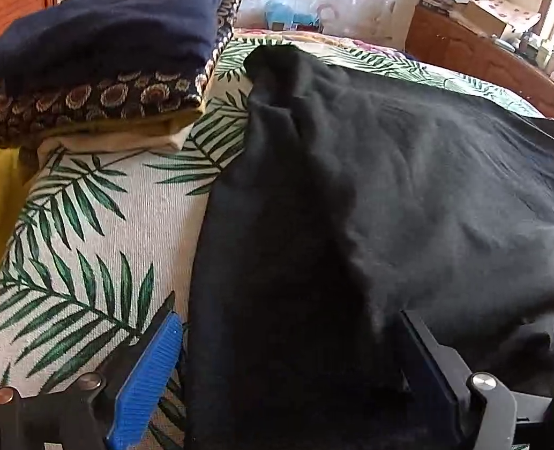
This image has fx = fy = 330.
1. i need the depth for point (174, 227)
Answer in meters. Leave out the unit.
0.157
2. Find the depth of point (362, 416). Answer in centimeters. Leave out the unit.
10.3
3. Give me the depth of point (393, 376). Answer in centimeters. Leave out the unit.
10.6
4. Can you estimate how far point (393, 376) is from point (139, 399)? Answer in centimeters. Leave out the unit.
8.6
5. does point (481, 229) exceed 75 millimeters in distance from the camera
yes
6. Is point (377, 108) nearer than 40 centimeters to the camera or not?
yes
